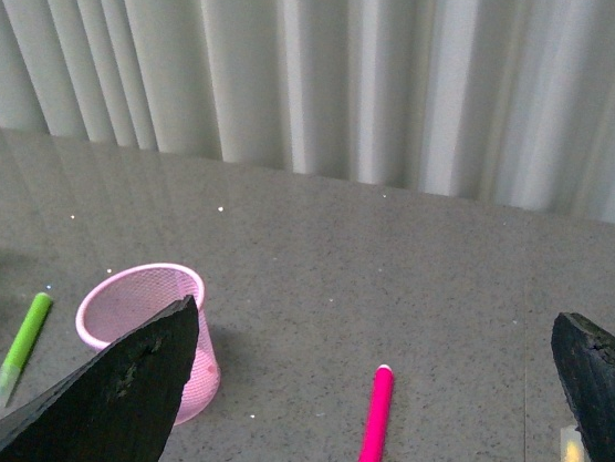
Would rotating the camera to the left push the green marker at <24, 340> further from the centre of view? -> no
Does the green marker at <24, 340> fall inside the left half of the frame? -> yes
